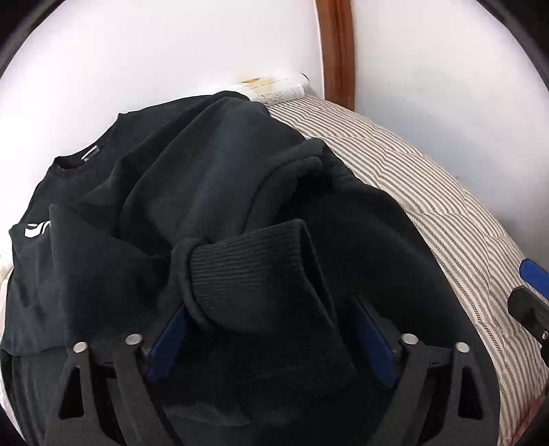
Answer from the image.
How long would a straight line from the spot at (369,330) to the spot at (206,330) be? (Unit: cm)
7.5 centimeters
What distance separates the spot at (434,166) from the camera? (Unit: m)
0.184 meters
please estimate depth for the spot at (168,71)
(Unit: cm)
24.5 centimeters
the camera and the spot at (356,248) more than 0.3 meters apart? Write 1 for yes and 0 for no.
0
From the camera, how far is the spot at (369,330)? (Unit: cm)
7.7 centimeters
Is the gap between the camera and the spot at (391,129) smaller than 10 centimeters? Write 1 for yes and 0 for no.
0
